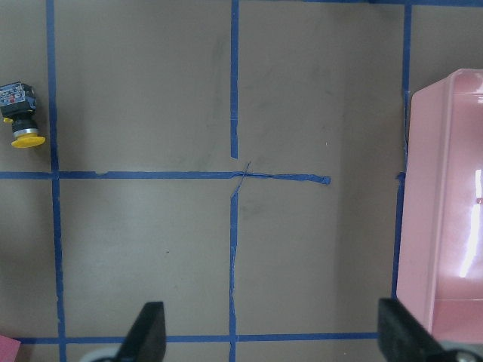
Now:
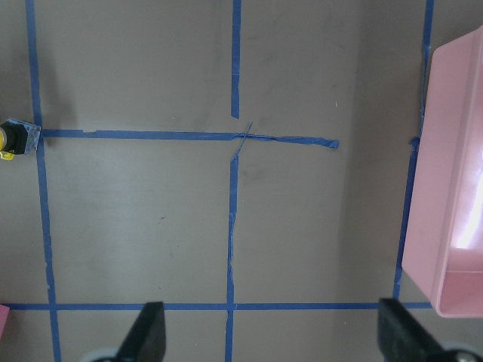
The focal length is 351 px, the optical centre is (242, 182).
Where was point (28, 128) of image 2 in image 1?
[45, 170]
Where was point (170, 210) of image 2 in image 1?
[175, 244]
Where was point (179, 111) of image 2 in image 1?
[183, 153]
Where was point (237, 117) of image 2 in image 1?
[236, 157]
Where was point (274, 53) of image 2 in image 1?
[268, 100]
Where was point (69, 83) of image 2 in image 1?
[84, 130]
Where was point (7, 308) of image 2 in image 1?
[19, 343]
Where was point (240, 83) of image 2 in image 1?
[238, 127]
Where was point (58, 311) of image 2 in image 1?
[67, 345]
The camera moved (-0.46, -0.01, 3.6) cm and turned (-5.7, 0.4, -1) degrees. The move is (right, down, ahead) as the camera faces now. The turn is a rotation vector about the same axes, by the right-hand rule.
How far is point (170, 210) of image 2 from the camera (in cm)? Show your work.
Match in image 1: (175, 244)
Lens distortion: small
Corrected for the turn = (175, 244) rotated by (5.7, -0.4, 1) degrees = (173, 207)
Shift in x = 173 - 170 = 3 px, too small to triangulate
Depth ≈ 46.1 cm
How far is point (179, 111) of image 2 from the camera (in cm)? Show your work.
Match in image 1: (183, 153)
Lens distortion: small
Corrected for the turn = (183, 153) rotated by (5.7, -0.4, 1) degrees = (180, 116)
Shift in y = 116 - 111 = 5 px, too small to triangulate
Depth ≈ 43.7 cm
